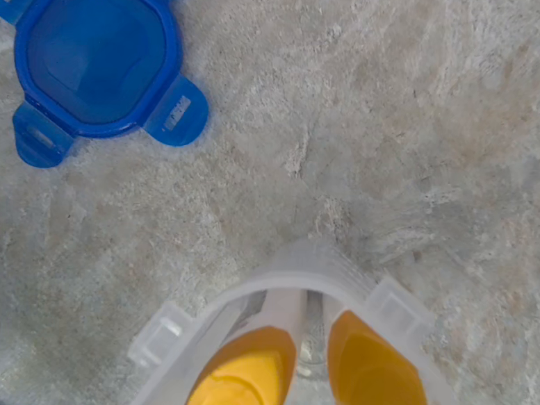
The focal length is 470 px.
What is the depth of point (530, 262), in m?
0.251
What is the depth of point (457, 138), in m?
0.253
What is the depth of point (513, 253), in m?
0.251
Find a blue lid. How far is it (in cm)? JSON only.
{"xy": [105, 84], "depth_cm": 24.5}
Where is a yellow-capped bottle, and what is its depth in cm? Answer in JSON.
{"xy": [244, 379], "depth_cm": 12.4}
